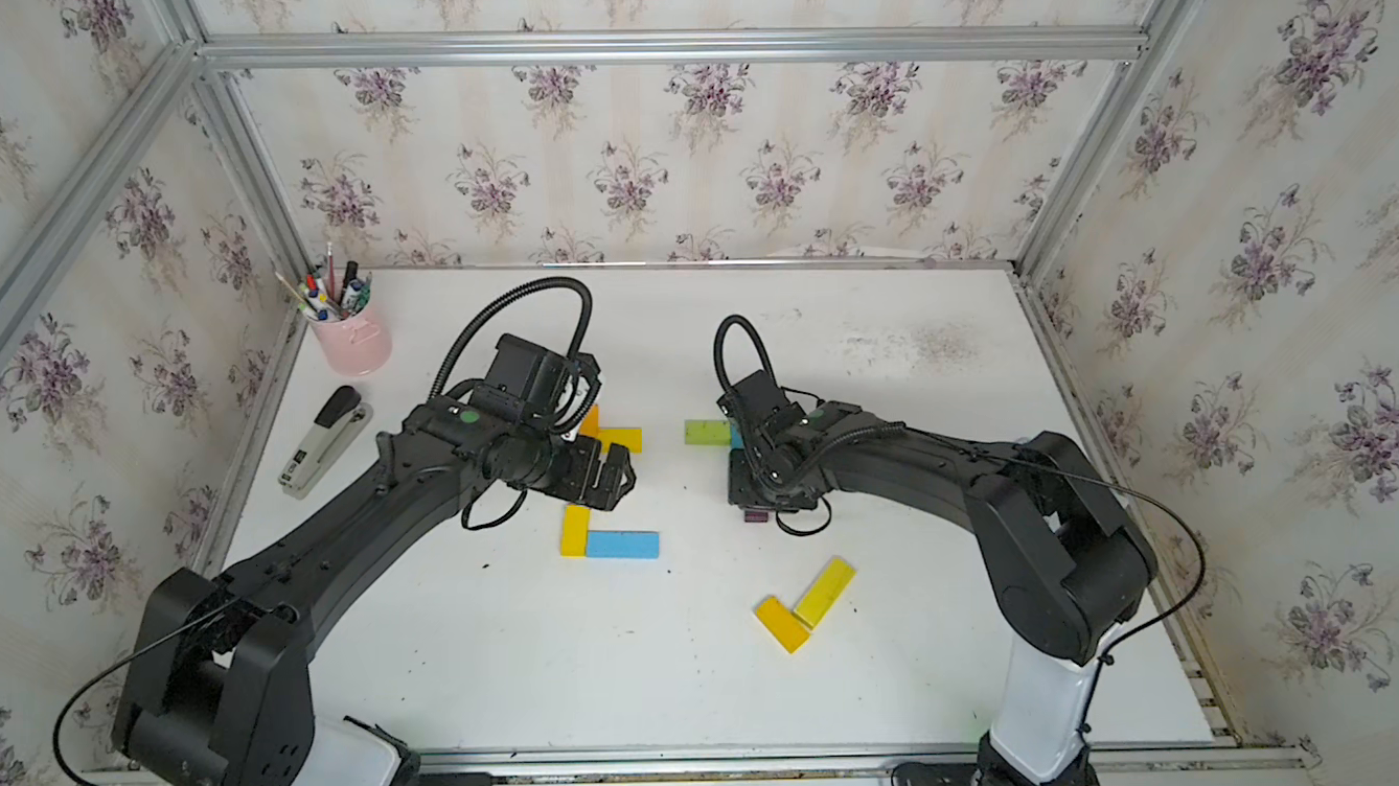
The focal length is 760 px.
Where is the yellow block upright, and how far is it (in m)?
(633, 438), 1.039 m
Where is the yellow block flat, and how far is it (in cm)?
(574, 519), 95.8 cm
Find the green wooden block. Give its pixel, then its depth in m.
(697, 432), 1.022 m
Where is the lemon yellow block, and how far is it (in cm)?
(822, 599), 88.3 cm
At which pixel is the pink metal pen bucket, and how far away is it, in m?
(361, 344), 1.048 m
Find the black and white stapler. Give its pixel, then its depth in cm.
(337, 425), 99.3 cm
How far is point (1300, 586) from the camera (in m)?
0.79
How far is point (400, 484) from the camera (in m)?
0.54
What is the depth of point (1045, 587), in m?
0.49
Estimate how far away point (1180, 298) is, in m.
0.97
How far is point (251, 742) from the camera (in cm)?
41.2
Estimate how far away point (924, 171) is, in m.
1.17
